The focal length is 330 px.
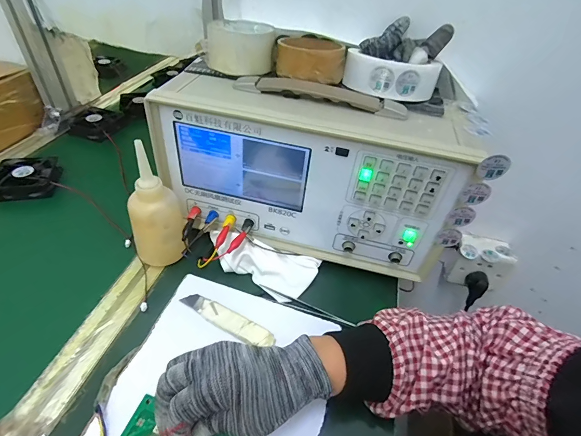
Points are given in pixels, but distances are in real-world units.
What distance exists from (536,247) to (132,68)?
1.02 meters

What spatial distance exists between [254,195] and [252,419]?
0.24 meters

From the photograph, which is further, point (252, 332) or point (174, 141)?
point (174, 141)

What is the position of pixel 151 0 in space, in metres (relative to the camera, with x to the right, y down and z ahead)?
(-0.205, -0.321, 0.485)

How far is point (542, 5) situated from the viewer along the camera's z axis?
0.29 meters

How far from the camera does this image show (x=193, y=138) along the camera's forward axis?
37.7 centimetres

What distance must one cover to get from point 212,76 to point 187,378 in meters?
0.33

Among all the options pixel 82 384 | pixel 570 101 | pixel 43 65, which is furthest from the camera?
pixel 43 65

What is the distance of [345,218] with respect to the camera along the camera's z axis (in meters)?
0.40

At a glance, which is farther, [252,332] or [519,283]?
[519,283]

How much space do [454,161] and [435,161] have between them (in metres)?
0.02

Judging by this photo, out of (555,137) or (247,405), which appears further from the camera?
(555,137)

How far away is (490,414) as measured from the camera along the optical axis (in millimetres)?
295

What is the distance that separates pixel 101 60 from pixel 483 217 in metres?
0.95

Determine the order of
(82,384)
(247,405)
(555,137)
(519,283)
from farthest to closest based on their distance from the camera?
(519,283)
(555,137)
(82,384)
(247,405)

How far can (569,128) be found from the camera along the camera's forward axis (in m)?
0.42

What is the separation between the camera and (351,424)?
0.34 m

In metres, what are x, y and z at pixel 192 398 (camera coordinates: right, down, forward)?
(-0.073, 0.135, 0.246)

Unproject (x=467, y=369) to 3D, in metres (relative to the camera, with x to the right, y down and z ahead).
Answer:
(0.165, 0.141, 0.313)

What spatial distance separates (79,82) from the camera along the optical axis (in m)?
0.68

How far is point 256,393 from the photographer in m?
0.25

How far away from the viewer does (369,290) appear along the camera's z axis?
17.02 inches

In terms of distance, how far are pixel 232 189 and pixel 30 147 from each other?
0.43 meters
